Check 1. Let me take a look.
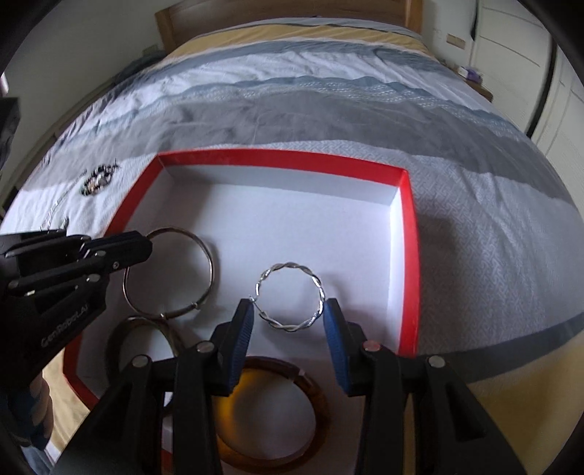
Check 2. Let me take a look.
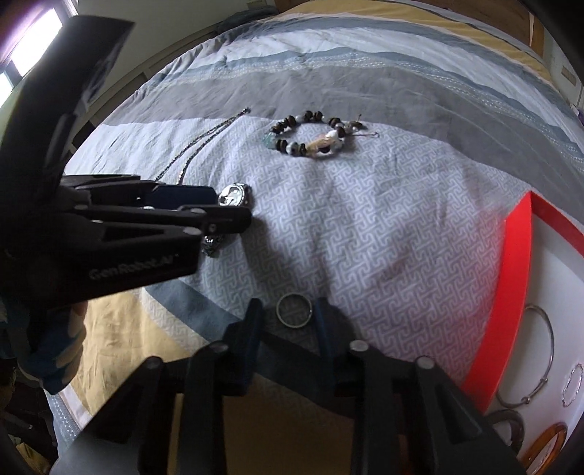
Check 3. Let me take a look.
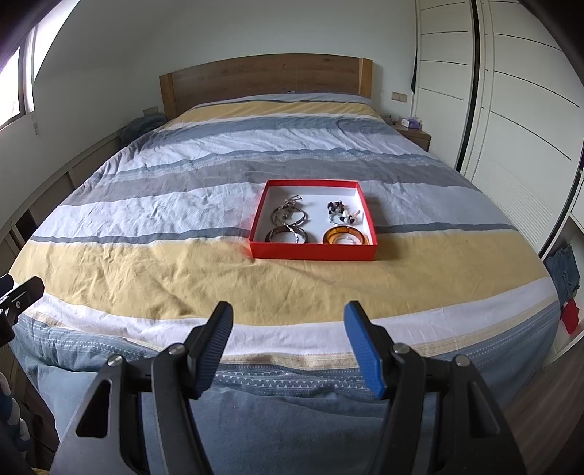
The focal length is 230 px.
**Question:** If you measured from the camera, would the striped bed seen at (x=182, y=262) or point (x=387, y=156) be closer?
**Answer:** striped bed seen at (x=182, y=262)

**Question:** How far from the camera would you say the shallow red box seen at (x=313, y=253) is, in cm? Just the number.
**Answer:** 35.2

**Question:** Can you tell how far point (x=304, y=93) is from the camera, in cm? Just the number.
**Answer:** 145.4

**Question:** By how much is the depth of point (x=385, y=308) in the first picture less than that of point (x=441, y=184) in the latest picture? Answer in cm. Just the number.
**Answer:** 43.5

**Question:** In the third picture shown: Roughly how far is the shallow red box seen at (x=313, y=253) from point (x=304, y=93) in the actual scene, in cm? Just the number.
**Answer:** 162.8

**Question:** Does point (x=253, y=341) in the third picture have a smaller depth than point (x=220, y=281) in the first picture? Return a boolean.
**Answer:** false

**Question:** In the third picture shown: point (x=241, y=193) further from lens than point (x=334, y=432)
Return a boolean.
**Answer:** true

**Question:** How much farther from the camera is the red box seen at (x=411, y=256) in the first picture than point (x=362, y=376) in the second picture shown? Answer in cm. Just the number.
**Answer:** 3.9

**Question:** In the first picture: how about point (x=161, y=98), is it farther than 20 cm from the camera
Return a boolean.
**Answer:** true

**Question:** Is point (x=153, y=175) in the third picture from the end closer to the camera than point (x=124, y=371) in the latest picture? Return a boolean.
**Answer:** false

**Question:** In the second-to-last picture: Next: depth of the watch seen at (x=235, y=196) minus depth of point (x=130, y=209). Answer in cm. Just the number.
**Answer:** 7.7

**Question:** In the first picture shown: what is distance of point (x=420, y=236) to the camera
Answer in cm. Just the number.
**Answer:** 14.3

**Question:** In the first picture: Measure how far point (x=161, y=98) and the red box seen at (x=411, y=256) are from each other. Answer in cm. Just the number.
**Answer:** 57.8

